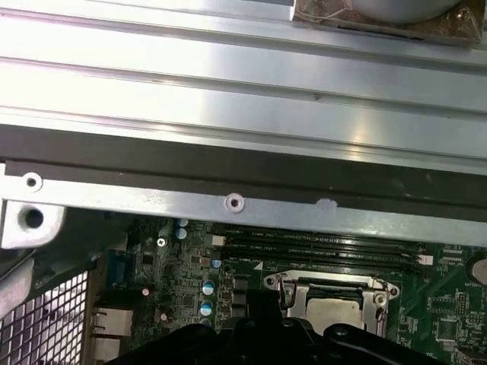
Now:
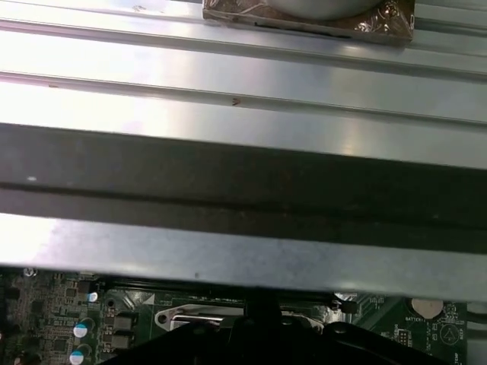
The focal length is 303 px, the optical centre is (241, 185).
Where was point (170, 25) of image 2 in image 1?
[261, 26]
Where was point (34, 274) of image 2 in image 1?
[165, 244]
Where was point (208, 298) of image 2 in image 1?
[306, 265]
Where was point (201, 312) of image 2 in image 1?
[301, 276]
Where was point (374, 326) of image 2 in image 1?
[439, 290]
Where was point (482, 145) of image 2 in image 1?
out of view
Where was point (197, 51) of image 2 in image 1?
[286, 51]
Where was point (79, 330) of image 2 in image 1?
[207, 289]
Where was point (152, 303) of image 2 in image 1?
[261, 268]
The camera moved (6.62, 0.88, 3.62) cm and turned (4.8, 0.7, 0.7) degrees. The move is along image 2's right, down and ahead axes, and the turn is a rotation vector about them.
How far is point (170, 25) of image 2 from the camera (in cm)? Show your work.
Same point in image 1: (261, 26)
Lens distortion: small
Without the rotation = (261, 26) rotated by (-4.8, -0.7, -0.7) degrees = (255, 57)
Parallax in x = 255 − 170 = 85 px
Pixels from centre = 255 − 241 = 14 px
Depth = (focal length × move right − pixels from centre × move ahead) ÷ parallax = (303 × 6.62 − 14 × 3.62) ÷ 85 = (2005.86 − 50.68) ÷ 85 = 1955.18 ÷ 85 = 23.0 cm
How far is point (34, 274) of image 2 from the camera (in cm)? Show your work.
Same point in image 1: (165, 244)
Lens distortion: small
Without the rotation = (165, 244) rotated by (-4.8, -0.7, -0.7) degrees = (160, 272)
Parallax in x = 160 − 34 = 126 px
Pixels from centre = 160 − 241 = -81 px
Depth = (focal length × move right − pixels from centre × move ahead) ÷ parallax = (303 × 6.62 − (-81) × 3.62) ÷ 126 = (2005.86 − (-293.22)) ÷ 126 = 2299.08 ÷ 126 = 18.2 cm
